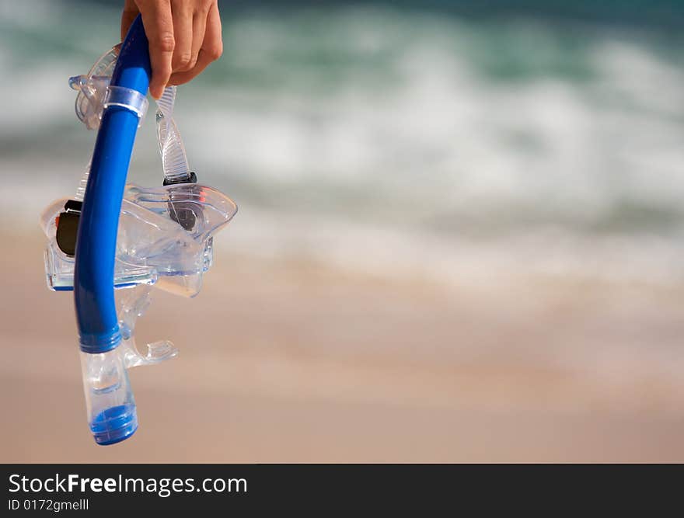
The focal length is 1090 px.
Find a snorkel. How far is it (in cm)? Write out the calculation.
Pixel: (126, 233)
Opposite edges: (113, 441), (138, 15)
Size in the image = √((138 − 113)² + (441 − 15)²) = 427 px
Physical size ≈ 32.0 cm
Depth = focal length × physical size / size in the image = 1090 × 32.0 / 427 = 81.7 cm
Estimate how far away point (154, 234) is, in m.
0.87
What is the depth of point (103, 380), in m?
0.80
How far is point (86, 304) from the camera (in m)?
0.78
